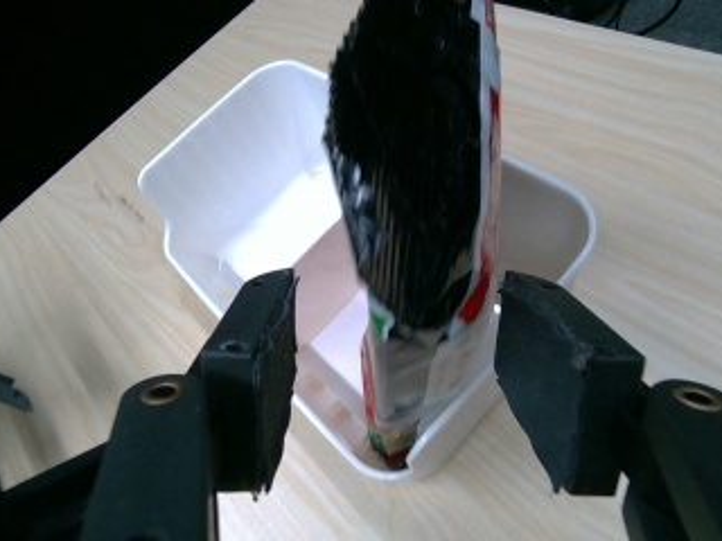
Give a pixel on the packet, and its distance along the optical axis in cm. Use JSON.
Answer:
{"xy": [425, 204], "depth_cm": 8.1}

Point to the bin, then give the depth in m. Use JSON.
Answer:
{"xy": [244, 170], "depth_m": 0.338}

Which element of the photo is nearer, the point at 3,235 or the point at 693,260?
the point at 693,260

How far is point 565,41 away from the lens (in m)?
0.368

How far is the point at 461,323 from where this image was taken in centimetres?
9.6

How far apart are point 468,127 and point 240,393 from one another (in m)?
0.058

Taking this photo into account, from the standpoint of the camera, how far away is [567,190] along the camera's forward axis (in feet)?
0.654

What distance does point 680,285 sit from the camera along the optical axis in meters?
0.258

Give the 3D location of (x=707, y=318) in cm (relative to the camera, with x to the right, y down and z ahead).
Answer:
(17.2, 2.4, 24.6)

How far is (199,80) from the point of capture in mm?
499

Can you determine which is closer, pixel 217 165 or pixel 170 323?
pixel 217 165

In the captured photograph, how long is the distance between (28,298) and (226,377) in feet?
1.428

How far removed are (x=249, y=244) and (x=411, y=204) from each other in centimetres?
29.3

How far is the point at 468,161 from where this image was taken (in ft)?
0.279

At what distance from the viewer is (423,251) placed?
8.2 cm

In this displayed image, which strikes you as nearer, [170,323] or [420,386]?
[420,386]

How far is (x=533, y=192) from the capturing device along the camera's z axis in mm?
216

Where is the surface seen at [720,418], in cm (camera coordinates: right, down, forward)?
(4.5, 1.9, 6.2)

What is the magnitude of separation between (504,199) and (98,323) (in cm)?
31.3
